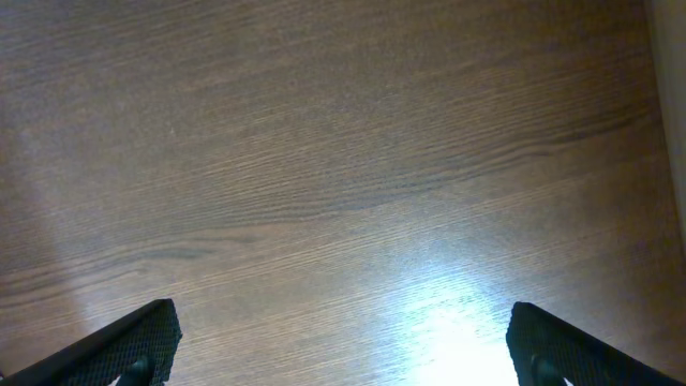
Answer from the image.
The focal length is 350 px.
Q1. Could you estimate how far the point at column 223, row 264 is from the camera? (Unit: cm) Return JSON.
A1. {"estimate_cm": 29.9}

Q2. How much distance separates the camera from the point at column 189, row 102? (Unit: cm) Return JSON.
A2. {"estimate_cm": 28.5}

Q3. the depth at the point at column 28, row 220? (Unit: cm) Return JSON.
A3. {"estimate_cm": 28.9}

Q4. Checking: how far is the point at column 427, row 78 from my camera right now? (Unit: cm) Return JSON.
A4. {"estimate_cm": 29.1}

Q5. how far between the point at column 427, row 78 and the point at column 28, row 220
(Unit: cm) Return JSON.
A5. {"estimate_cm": 35.5}

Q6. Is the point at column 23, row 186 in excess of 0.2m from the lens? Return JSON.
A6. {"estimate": true}

